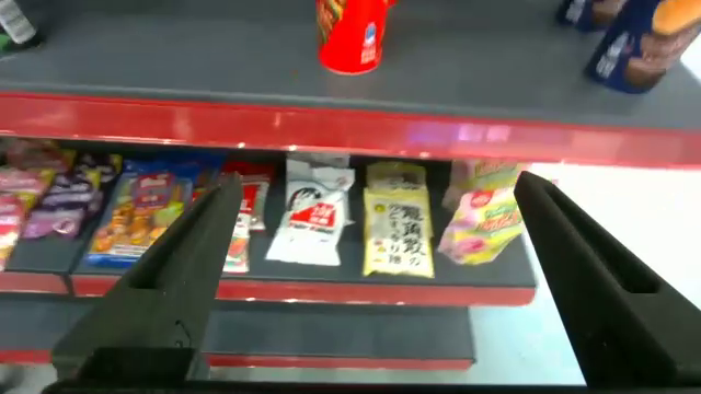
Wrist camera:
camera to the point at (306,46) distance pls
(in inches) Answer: Around 15.2in.
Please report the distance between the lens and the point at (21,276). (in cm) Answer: 66.4cm.
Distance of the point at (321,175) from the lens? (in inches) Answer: Estimated at 29.2in.
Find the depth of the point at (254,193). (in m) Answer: About 0.750m.
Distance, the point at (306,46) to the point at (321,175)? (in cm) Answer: Best guess: 37.5cm.
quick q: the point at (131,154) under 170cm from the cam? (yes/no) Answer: yes
